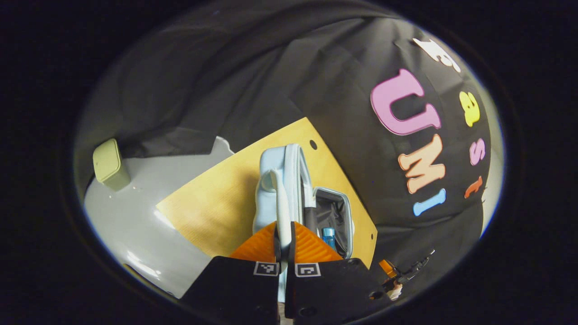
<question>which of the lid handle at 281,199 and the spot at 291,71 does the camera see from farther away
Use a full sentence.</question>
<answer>Comparing the lid handle at 281,199 with the spot at 291,71, the object at greater depth is the spot at 291,71.</answer>
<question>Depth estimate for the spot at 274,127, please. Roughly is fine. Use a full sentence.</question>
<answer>In camera coordinates, the spot at 274,127 has a depth of 873 millimeters.</answer>
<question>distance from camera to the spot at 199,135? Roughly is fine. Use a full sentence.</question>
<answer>The spot at 199,135 appears at a camera distance of 810 millimeters.</answer>
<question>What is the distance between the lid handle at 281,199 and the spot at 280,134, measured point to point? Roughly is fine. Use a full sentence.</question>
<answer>A straight line from the lid handle at 281,199 to the spot at 280,134 would be 411 millimeters long.</answer>
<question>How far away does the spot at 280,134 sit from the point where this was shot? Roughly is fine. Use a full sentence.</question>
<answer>The camera is separated from the spot at 280,134 by 509 millimeters.</answer>
